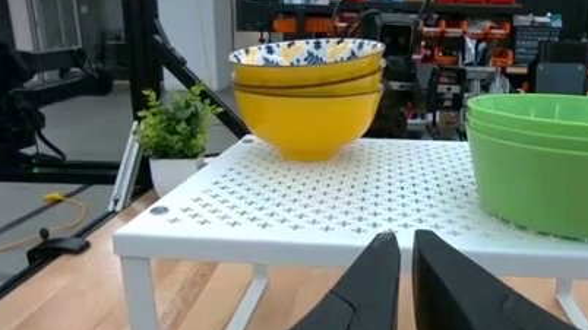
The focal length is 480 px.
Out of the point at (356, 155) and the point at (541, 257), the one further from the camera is the point at (356, 155).
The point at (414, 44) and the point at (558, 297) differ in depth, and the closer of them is the point at (558, 297).
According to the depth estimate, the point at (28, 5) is 458 cm from the camera.
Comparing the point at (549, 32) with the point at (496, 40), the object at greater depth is the point at (549, 32).
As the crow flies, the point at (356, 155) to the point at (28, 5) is 504 cm.
